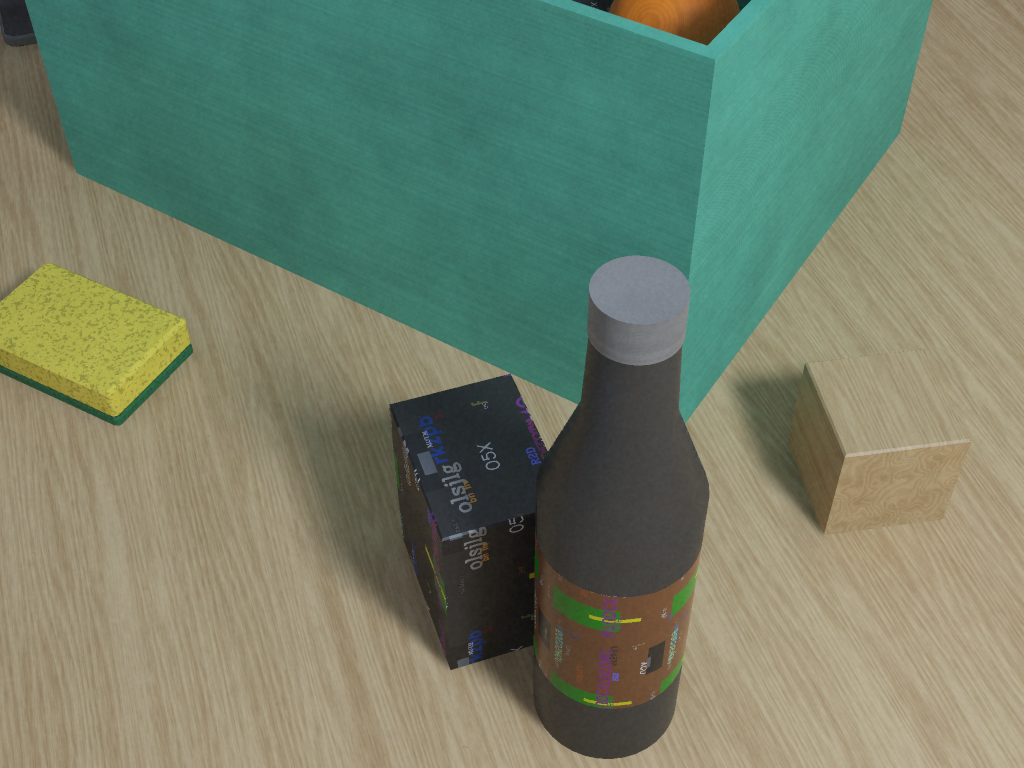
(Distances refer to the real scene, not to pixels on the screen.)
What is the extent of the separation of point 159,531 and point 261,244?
191 millimetres

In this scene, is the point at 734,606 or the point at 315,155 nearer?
the point at 734,606

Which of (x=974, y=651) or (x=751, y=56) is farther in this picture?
(x=974, y=651)

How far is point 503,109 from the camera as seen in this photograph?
582 mm

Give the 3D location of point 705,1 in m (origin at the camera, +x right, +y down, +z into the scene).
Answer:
(0.088, -0.174, 0.618)

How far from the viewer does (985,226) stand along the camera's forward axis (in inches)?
30.59

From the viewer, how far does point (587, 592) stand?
0.470m

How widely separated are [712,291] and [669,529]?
0.655 ft

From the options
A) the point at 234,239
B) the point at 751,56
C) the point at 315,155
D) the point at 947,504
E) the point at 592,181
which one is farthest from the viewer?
the point at 234,239

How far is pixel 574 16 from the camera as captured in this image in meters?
0.529

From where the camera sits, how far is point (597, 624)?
48.2 cm

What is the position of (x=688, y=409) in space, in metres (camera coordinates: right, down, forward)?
(0.087, 0.013, 0.670)

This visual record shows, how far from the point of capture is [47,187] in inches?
31.69

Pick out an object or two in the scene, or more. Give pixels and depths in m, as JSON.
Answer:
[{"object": "bottle", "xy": [619, 524], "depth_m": 0.445}]

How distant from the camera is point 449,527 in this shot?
1.694ft

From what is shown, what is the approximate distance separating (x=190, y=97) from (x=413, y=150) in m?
0.145

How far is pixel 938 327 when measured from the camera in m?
0.721

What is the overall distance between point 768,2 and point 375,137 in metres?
0.200
